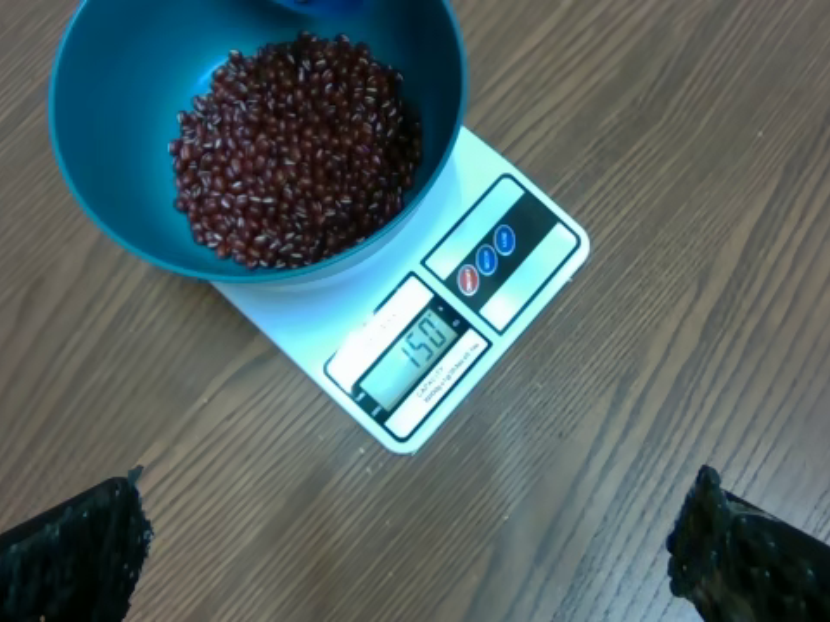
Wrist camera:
> How far in front of the tool tip does the bowl at x=144, y=49 sit along the gripper's pointing direction, ignoring sideways offset? A rough figure will do. Tell me briefly.
Close to 22 cm.
> How far in front of the tool tip does the display at x=412, y=355 sit along the gripper's pointing direction, ignoring sideways offset? A rough figure will do. Tell me briefly.
Close to 17 cm.
> What left-right shift would put the TCP in line with the bowl at x=144, y=49? A rough figure will do. Tell me briefly.
Close to 13 cm to the left.
> As viewed from the wrist camera, by how much is the bowl at x=144, y=49 above or below the gripper's line? A rough figure will do. Answer in a sentence.
Go 7 cm up.
> Is the display at x=412, y=355 on the gripper's line, within 3 cm?
no
